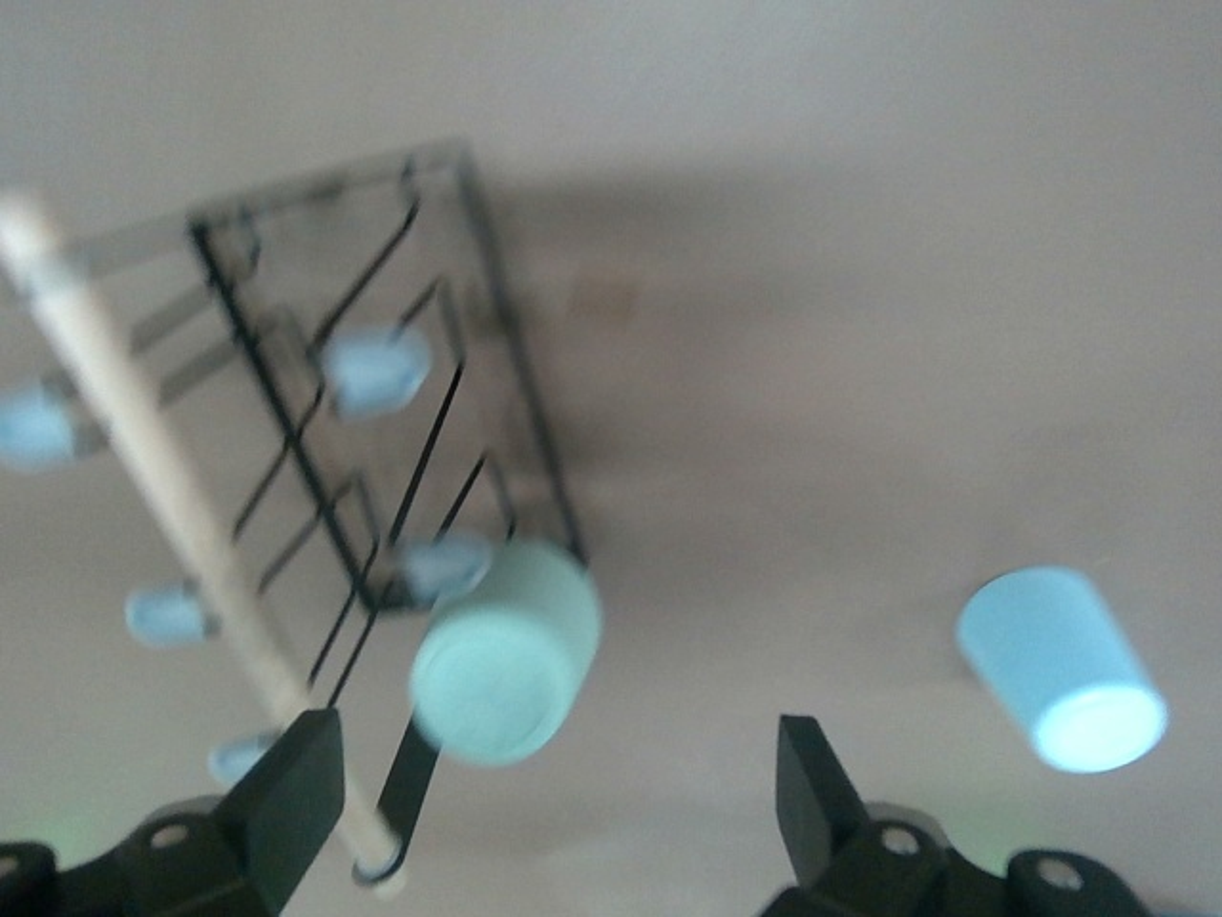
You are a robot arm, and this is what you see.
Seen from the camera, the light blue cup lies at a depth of 0.350 m.
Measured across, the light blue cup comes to 0.069 m.
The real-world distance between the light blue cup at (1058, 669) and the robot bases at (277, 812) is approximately 0.355 m.
